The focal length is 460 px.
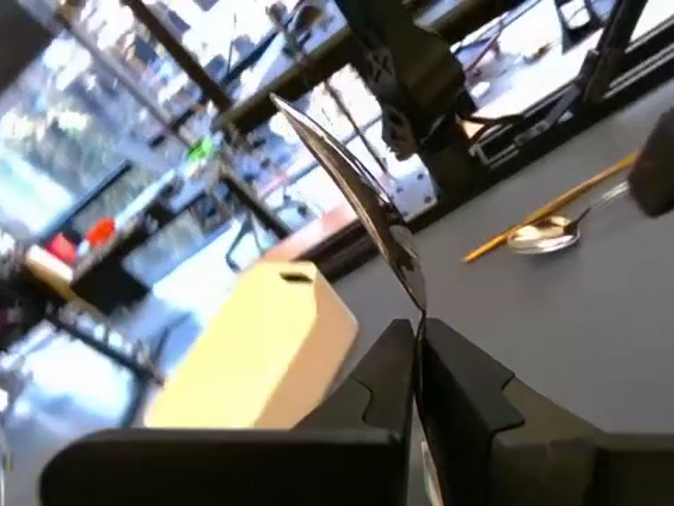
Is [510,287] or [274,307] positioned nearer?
[510,287]

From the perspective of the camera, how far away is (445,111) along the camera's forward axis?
0.422 metres

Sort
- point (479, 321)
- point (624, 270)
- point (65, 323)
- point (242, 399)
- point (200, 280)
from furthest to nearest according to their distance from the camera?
1. point (200, 280)
2. point (65, 323)
3. point (242, 399)
4. point (479, 321)
5. point (624, 270)

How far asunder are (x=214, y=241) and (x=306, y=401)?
10.841 ft

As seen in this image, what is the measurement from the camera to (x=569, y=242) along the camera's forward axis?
1.140ft

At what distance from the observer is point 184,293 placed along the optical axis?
3.424 metres

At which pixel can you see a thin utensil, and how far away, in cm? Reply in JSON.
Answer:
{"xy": [365, 211], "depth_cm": 9.6}

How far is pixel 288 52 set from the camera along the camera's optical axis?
917 millimetres

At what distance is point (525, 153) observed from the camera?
1.459 feet

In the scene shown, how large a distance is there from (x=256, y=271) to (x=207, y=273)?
3003 mm

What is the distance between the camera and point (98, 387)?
3.344m

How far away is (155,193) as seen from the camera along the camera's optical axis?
6.619ft

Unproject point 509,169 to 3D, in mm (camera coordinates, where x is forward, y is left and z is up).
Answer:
(453, -176, 85)

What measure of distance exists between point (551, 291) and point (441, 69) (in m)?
0.214

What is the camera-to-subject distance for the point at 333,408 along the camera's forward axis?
6.4 cm

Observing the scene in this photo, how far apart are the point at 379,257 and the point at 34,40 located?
298.8cm

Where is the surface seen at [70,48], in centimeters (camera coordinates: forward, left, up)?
(282.1, 158.0, 121.8)
